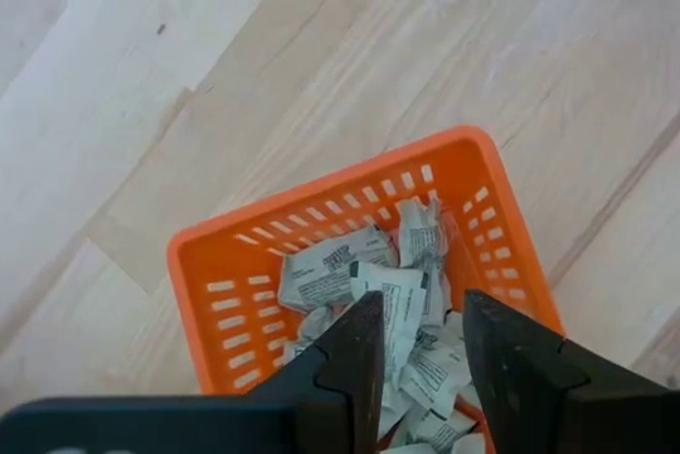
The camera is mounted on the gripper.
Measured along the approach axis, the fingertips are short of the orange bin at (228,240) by 3.9 centimeters.
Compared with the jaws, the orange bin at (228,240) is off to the left.
